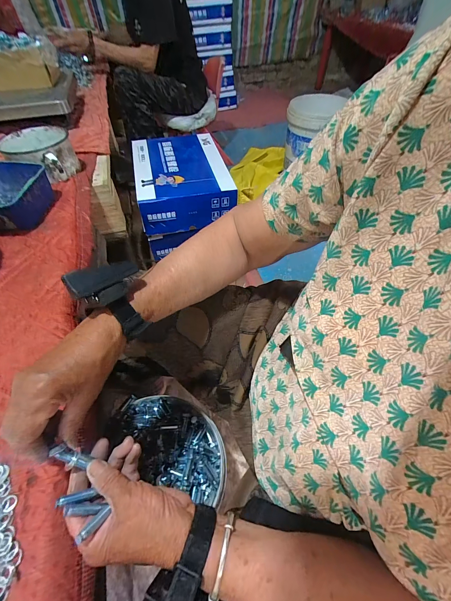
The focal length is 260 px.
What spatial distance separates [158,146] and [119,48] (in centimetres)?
62.1

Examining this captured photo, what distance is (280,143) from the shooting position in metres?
2.056

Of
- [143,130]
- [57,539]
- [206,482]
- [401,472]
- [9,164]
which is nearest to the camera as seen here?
[401,472]

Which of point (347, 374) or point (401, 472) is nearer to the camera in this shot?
point (401, 472)

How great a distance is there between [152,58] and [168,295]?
1.395 metres

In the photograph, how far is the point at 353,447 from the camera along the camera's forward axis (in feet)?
0.758

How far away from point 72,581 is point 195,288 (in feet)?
1.043

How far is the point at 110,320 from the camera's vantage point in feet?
0.915

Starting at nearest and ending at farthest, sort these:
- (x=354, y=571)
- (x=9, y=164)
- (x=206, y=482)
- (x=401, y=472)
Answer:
(x=401, y=472) → (x=354, y=571) → (x=206, y=482) → (x=9, y=164)

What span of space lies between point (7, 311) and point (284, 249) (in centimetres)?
41.9

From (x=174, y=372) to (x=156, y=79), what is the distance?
1.417 m

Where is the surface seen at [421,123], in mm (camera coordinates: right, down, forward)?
(133, -120, 179)

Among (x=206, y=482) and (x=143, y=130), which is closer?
(x=206, y=482)

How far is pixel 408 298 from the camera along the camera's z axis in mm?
206

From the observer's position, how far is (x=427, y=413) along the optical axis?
172 mm

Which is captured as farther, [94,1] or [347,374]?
[94,1]

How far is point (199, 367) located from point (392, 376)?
31.3 cm

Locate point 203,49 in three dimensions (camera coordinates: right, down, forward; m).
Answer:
(-0.171, -1.956, 2.050)

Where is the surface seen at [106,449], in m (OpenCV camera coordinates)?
(-0.131, 0.163, 0.289)

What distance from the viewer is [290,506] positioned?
0.299m

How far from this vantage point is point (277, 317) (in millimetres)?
422

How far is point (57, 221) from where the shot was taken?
0.515 m

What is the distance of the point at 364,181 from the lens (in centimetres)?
20.8
